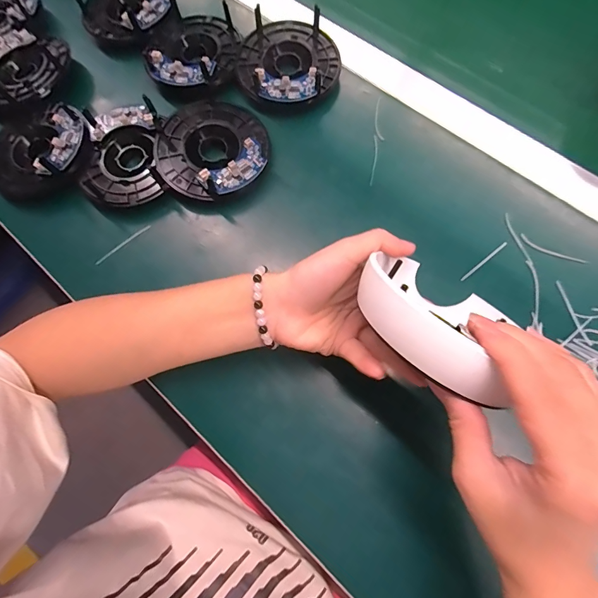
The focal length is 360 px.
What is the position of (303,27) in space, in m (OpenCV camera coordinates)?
(0.005, -0.279, 0.374)

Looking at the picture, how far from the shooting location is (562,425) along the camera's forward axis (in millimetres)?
140

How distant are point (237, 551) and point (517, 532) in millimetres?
289

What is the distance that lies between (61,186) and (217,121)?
0.513 feet

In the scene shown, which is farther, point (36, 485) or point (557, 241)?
point (557, 241)

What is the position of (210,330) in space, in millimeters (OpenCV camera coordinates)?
(-60, 21, 245)

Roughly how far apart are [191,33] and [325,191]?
24.2 centimetres

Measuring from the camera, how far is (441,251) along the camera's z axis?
0.309m

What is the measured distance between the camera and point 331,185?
330 millimetres

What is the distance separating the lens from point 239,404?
10.94 inches

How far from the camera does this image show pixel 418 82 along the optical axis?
0.444 m

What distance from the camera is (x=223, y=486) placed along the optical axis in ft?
1.350

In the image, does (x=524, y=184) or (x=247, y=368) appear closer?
(x=247, y=368)

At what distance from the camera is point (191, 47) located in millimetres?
381

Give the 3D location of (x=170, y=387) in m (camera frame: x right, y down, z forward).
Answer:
(-0.098, 0.067, 0.277)

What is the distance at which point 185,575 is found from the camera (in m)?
0.331

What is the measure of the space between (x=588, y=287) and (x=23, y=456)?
0.419m

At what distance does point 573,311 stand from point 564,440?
192 millimetres

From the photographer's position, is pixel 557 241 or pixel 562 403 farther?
pixel 557 241

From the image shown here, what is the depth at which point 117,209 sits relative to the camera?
327 mm

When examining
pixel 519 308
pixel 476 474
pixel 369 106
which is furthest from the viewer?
pixel 369 106

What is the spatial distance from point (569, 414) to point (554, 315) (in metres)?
0.176

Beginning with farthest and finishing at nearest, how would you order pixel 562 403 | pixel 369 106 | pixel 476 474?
pixel 369 106 > pixel 476 474 > pixel 562 403
